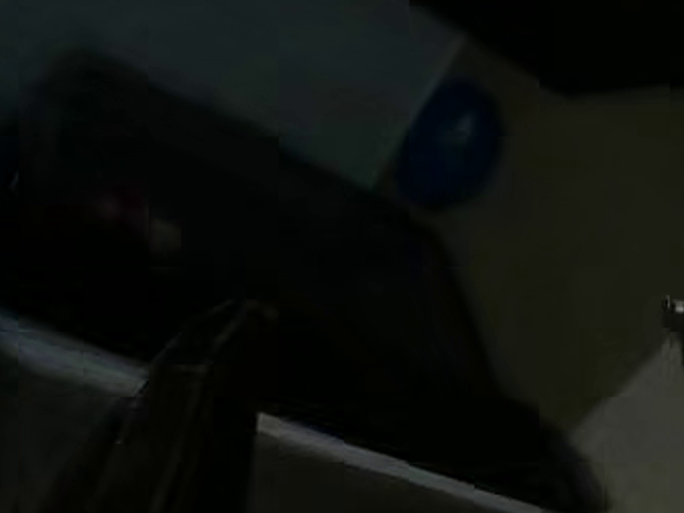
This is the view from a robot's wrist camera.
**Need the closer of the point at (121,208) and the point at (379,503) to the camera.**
point at (379,503)

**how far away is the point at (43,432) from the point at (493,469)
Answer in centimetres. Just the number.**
53.0

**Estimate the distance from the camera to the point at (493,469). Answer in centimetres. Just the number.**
102.7

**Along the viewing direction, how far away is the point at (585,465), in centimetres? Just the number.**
114.0

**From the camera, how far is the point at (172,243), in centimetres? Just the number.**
115.6

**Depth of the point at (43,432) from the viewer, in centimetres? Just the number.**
78.0

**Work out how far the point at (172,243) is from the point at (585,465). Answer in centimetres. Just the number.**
64.8

